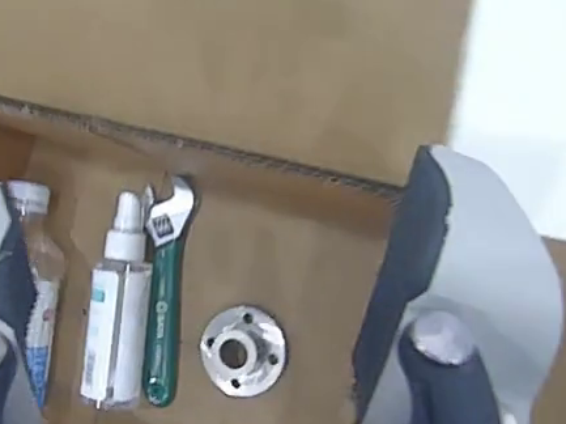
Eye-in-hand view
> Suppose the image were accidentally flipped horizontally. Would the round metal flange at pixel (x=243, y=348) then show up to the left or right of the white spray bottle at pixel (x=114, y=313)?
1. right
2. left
2
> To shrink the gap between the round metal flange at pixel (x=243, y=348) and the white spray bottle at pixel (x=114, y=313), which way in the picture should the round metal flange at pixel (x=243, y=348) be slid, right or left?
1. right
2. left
2
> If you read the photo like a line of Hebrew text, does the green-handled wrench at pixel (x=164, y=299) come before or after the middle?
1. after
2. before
1
